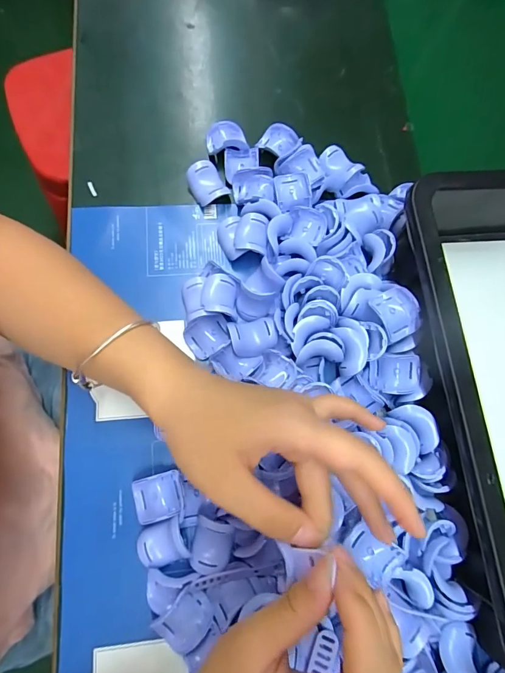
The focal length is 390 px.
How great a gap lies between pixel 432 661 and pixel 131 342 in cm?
30.2

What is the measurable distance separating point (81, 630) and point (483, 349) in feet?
1.351

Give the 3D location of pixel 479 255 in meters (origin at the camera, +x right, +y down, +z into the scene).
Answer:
(0.213, -0.076, 0.364)

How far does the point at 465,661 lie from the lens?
0.260m

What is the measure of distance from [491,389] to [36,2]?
171.6 cm

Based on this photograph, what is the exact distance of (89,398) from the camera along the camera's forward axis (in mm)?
309

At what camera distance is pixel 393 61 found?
1.346 feet

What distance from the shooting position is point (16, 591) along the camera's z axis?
33.6 centimetres

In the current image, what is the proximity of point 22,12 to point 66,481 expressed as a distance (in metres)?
1.620

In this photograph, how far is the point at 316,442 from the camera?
183 mm

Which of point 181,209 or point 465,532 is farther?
point 181,209

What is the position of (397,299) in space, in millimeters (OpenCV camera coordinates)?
(112, -29, 300)

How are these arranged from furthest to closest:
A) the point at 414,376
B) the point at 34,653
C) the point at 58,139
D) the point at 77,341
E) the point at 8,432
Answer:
the point at 58,139 > the point at 34,653 > the point at 8,432 > the point at 414,376 > the point at 77,341

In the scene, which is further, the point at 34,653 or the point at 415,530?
the point at 34,653

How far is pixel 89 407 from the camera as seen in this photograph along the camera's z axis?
1.013ft

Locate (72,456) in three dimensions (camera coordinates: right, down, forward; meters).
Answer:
(-0.143, 0.095, 0.306)

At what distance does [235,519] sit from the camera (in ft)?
0.884

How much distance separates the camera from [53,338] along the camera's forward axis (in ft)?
0.860

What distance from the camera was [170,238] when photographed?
345 millimetres

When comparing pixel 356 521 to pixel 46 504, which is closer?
pixel 356 521

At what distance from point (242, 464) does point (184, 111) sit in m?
0.342

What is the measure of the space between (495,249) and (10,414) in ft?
1.548

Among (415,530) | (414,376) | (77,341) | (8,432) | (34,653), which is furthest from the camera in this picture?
(34,653)
